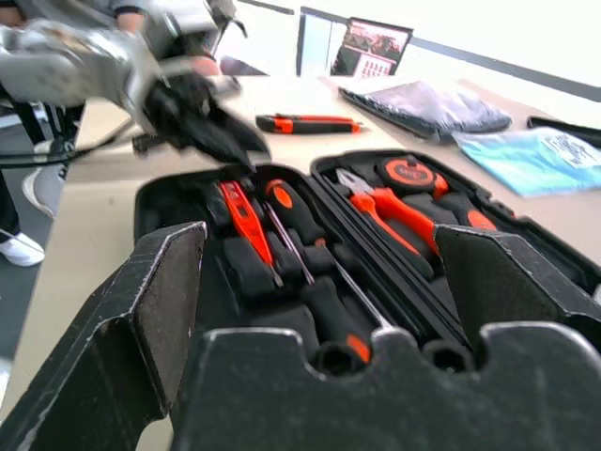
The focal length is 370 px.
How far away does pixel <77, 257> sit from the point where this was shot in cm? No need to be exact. about 27 cm
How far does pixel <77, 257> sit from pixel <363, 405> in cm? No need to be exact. about 28 cm
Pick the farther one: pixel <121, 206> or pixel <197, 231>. pixel <121, 206>
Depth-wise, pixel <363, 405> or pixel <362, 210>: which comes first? pixel <363, 405>
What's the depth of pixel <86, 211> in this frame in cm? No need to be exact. about 31 cm
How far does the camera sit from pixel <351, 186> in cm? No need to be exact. about 34 cm
